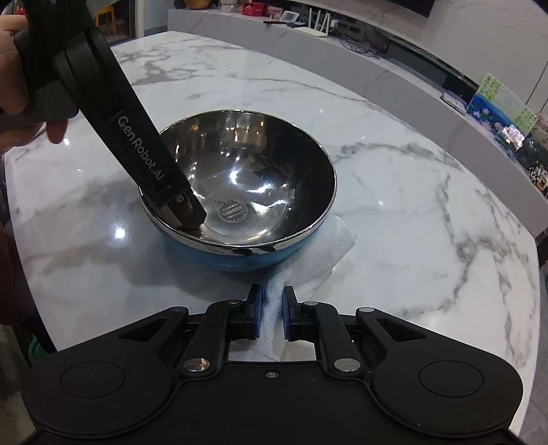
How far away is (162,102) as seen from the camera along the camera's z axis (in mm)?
323

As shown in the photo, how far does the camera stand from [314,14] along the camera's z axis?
4.106 feet

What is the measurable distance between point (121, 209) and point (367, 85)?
4.713 ft

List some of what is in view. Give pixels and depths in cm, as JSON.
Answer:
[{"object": "white paper towel", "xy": [325, 253], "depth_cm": 16.1}, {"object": "long white counter", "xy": [374, 74], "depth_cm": 113.2}]

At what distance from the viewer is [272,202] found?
195 mm

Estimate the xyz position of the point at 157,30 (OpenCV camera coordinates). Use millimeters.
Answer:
(-1218, -2115, 1893)

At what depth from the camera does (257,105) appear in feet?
1.140

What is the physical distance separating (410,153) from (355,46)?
137.3cm

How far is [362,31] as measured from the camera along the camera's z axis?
1.185 metres

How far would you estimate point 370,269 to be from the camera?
21.6 cm

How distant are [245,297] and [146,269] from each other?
0.081 meters

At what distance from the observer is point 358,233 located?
0.779 feet

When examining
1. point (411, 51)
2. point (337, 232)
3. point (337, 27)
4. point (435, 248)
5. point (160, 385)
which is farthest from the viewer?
point (337, 27)

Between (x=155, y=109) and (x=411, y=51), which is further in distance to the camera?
(x=411, y=51)

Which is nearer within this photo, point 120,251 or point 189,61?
point 120,251

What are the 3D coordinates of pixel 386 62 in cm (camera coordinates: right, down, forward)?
(68.1, -100.1, 117.6)

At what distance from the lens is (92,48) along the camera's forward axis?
6.1 centimetres

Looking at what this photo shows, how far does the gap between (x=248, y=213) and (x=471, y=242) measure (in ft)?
0.956
